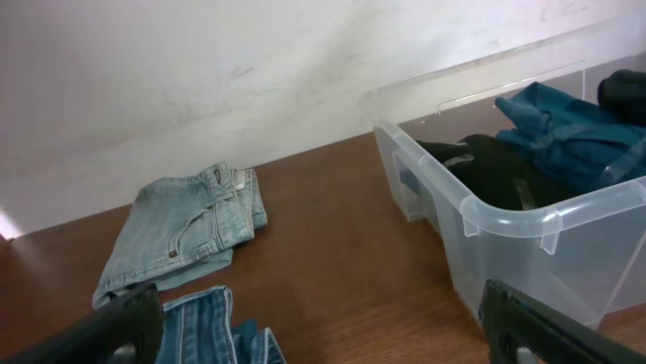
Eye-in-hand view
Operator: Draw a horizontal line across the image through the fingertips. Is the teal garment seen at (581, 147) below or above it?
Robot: The teal garment seen at (581, 147) appears above the fingertips in the image.
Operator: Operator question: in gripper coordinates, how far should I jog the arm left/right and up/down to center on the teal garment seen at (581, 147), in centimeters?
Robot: You'd move 23.0 centimeters to the right and 2.6 centimeters down.
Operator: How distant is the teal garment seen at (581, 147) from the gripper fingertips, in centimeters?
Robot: roughly 30.8 centimeters
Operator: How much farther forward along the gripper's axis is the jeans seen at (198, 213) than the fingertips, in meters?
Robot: Estimated 0.331 meters.
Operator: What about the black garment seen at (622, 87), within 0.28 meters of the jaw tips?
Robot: no
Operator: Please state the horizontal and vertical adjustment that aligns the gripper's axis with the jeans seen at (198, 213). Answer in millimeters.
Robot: The in-plane displacement from the gripper axis to the jeans seen at (198, 213) amounts to 181 millimeters to the left and 175 millimeters down.
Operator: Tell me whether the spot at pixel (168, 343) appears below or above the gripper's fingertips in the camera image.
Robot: In the camera image, the spot at pixel (168, 343) is below the gripper's fingertips.
